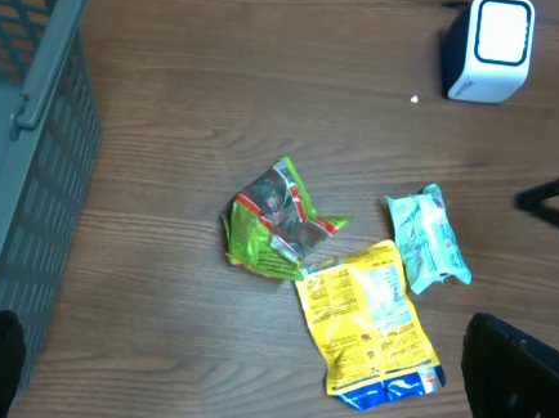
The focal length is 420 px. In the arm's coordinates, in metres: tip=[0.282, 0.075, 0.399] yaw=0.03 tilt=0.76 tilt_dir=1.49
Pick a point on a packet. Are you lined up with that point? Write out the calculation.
Packet: at (371, 341)
Where the gripper would land if lowered vertically: (198, 320)
Gap right in the picture ≈ 0.197 m
Gap up in the picture ≈ -0.021 m
Picture right, in the arm's axes = (cos(yaw), sin(yaw)) = (cos(0.03), sin(0.03)) = (1.000, 0.030)
Picture up, in the arm's axes = (-sin(yaw), cos(yaw)) = (-0.030, 1.000)
Move = gap right * picture right + gap up * picture up = 0.197 * (1.000, 0.030) + (-0.021) * (-0.030, 1.000) = (0.198, -0.015) m
Goal = tip + move = (0.282, 0.075) + (0.198, -0.015) = (0.480, 0.060) m
Length of the move = sqrt(0.198^2 + (-0.015)^2) = 0.199 m
Lined up (within 0.02 m)? 0.199 >= 0.02, so no
